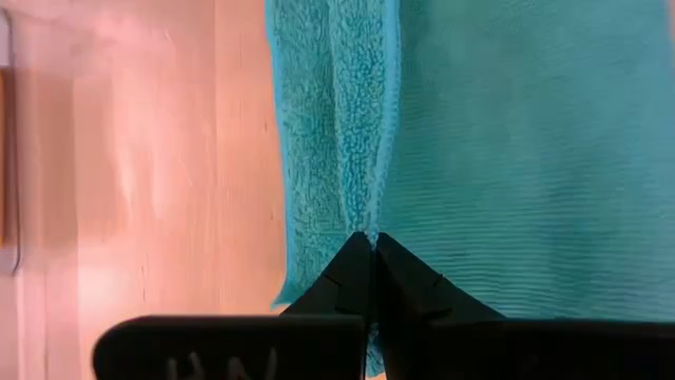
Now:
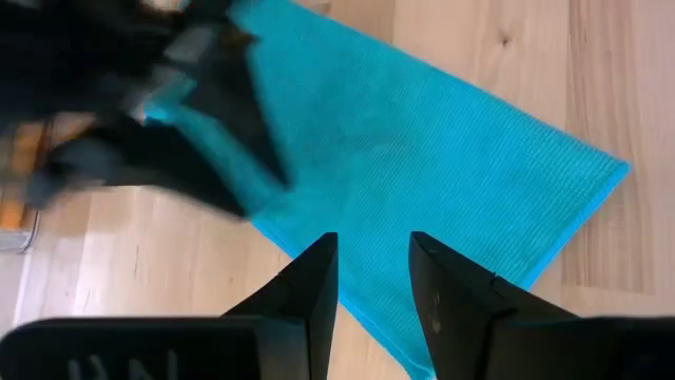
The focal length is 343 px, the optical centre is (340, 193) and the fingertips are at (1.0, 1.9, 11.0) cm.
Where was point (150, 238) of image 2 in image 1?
[153, 248]
